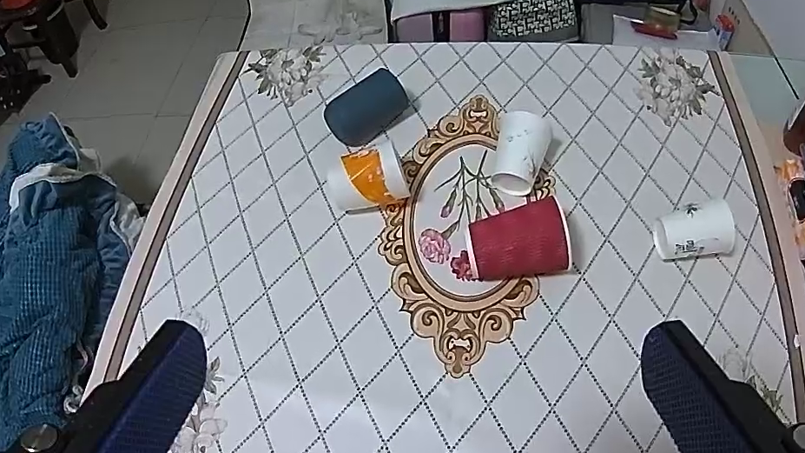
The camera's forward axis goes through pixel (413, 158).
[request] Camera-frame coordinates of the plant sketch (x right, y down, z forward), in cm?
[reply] 12.4, -1.8, 64.3
